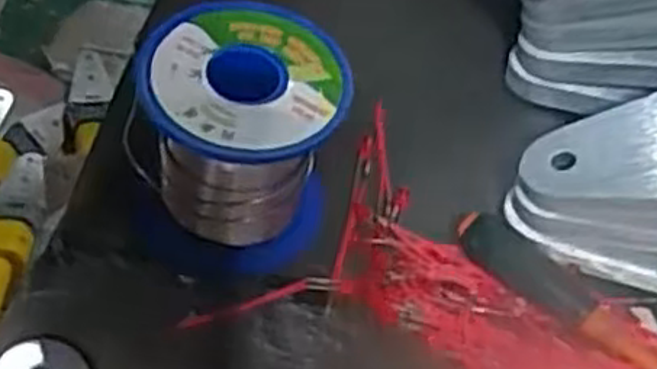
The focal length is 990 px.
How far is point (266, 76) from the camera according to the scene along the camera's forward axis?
0.307 m

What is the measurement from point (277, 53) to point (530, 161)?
95mm

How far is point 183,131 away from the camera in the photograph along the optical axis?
0.289 metres

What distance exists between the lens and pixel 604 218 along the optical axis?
0.332m

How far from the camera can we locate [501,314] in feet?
1.095

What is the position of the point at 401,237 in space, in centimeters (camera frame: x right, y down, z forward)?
(2.5, 1.9, 35.1)

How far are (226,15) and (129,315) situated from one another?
10.1 centimetres

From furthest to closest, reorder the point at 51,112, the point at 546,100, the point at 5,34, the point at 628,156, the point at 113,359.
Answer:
the point at 5,34
the point at 51,112
the point at 546,100
the point at 628,156
the point at 113,359

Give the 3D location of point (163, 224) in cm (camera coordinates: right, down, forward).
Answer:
(-5.8, 1.4, 33.9)

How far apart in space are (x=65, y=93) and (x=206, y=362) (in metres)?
1.149

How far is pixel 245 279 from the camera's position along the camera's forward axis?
331 millimetres

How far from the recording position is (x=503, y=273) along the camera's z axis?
34.2cm

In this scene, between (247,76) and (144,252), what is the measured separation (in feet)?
0.239

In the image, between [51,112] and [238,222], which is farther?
[51,112]

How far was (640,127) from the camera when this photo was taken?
338mm

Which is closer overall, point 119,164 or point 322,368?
point 322,368

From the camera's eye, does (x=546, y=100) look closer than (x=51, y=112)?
Yes

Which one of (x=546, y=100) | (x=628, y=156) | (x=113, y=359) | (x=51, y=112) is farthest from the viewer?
(x=51, y=112)

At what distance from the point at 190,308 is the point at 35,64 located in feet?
4.049

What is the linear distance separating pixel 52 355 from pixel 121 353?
2.1 cm

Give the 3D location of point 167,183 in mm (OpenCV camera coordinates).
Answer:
(-55, 0, 331)

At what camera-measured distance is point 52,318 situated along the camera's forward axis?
0.306m

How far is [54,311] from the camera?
30.9 centimetres
